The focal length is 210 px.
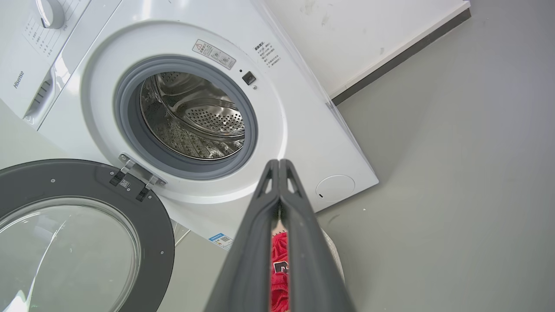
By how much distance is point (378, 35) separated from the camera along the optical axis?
0.92 meters

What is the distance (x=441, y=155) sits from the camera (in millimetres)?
582

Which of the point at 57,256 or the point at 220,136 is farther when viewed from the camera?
the point at 220,136

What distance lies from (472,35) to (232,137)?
1.05 m

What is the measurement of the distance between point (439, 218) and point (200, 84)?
34.21 inches

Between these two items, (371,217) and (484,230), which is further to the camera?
(371,217)

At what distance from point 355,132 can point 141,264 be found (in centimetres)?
84.1

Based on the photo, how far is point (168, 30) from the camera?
0.40m

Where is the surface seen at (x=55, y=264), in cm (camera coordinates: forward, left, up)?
(42.1, 45.6, -23.3)

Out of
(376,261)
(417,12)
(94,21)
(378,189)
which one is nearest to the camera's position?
(94,21)

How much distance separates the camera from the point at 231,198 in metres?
0.65

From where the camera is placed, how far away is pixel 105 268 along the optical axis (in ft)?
1.57

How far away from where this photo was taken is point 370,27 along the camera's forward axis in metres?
0.90

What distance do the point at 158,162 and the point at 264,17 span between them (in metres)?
0.46

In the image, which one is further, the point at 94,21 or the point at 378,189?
the point at 378,189

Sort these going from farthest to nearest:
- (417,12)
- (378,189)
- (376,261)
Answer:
(417,12) > (378,189) > (376,261)

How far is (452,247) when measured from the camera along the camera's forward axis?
437mm

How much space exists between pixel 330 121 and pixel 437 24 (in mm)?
839

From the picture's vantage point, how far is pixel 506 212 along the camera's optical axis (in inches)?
16.23

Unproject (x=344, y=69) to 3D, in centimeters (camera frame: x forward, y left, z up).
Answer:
(100.5, -32.6, 39.7)

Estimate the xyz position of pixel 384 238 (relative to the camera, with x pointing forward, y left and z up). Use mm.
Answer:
(540, -279, -218)

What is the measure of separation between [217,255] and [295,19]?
42.19 inches

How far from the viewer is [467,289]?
379 mm
